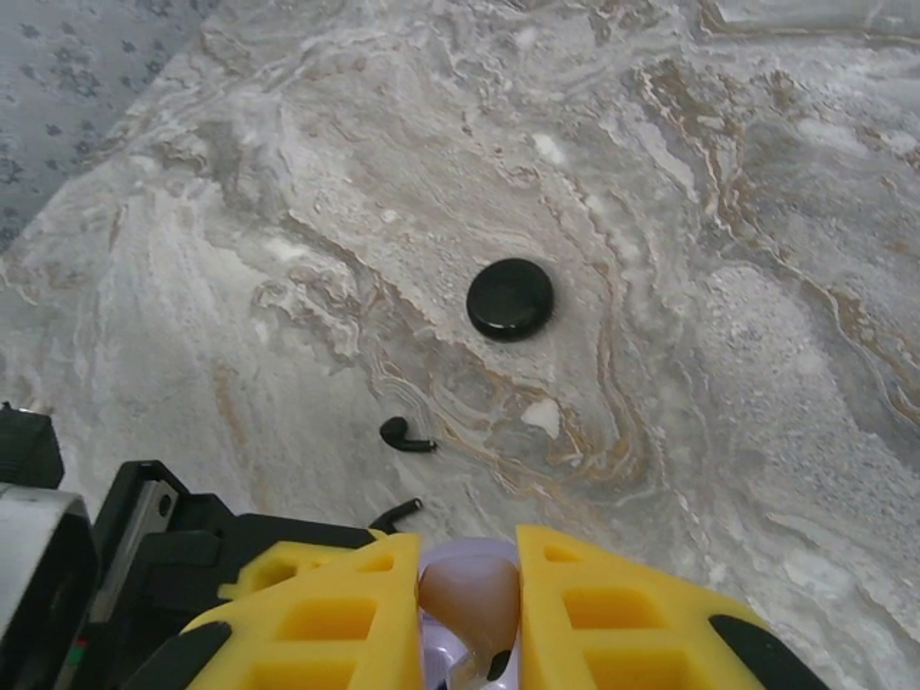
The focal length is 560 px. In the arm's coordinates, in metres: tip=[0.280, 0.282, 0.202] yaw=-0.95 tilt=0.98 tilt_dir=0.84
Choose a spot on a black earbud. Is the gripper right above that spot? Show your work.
Black earbud: pixel (396, 430)
Spot straight below the gripper: (468, 557)
Error right in the image: about -0.094 m
Error up in the image: about 0.090 m
Image right, in the arm's axes = (cos(yaw), sin(yaw)) = (cos(-0.95), sin(-0.95)) = (0.582, -0.813)
Image up, in the arm's axes = (-sin(yaw), cos(yaw)) = (0.813, 0.582)
Move = error right * image right + error up * image up = -0.094 * (0.582, -0.813) + 0.090 * (0.813, 0.582) = (0.018, 0.129) m
Goal = tip + move = (0.280, 0.282) + (0.018, 0.129) = (0.298, 0.411) m
Distance to move = sqrt(0.018^2 + 0.129^2) = 0.130 m
Lined up (within 0.02 m)? 0.130 >= 0.02, so no
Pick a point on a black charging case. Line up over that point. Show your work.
Black charging case: pixel (511, 301)
Spot straight below the gripper: (468, 557)
Error right in the image: about -0.024 m (as if seen from straight overhead; perspective puts the point's pixel right of the landing spot)
Error up in the image: about 0.150 m
Image right, in the arm's axes = (cos(yaw), sin(yaw)) = (cos(-0.95), sin(-0.95)) = (0.582, -0.813)
Image up, in the arm's axes = (-sin(yaw), cos(yaw)) = (0.813, 0.582)
Move = error right * image right + error up * image up = -0.024 * (0.582, -0.813) + 0.150 * (0.813, 0.582) = (0.108, 0.107) m
Goal = tip + move = (0.280, 0.282) + (0.108, 0.107) = (0.388, 0.389) m
Distance to move = sqrt(0.108^2 + 0.107^2) = 0.152 m
Lined up before moving (within 0.02 m)? 0.152 >= 0.02, so no
